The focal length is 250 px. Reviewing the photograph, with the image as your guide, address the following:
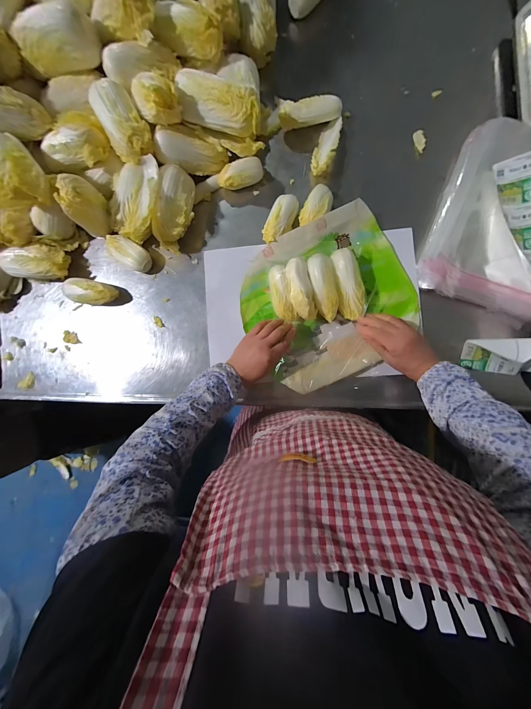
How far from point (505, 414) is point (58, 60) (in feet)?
3.067

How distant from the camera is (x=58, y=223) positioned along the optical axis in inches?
20.77

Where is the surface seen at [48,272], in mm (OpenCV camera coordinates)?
(-463, -175, 537)

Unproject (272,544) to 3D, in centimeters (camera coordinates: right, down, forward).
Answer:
(0.4, 12.7, 16.8)

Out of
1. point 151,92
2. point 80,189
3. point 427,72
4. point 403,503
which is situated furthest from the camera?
point 427,72

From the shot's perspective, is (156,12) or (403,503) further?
(156,12)

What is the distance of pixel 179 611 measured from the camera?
151 mm

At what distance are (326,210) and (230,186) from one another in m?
0.206

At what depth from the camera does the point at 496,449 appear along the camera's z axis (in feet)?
1.031

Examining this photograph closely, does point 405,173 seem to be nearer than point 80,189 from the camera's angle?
No

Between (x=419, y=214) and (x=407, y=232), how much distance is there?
0.145 ft

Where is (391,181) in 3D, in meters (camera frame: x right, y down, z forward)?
(0.261, -0.358, 0.521)

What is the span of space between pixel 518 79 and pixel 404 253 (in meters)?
0.371

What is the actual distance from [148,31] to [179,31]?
64 mm

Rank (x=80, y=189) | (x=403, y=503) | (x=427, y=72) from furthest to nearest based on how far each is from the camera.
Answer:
(x=427, y=72) → (x=80, y=189) → (x=403, y=503)

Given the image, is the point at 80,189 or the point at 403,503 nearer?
the point at 403,503

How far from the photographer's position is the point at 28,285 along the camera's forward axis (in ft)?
1.955

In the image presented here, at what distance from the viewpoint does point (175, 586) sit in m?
0.158

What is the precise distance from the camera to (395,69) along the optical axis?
20.58 inches

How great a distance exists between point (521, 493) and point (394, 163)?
59.6 centimetres

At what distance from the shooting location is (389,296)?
1.651ft

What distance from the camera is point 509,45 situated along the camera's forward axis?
500 millimetres

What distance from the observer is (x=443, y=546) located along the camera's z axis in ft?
0.525
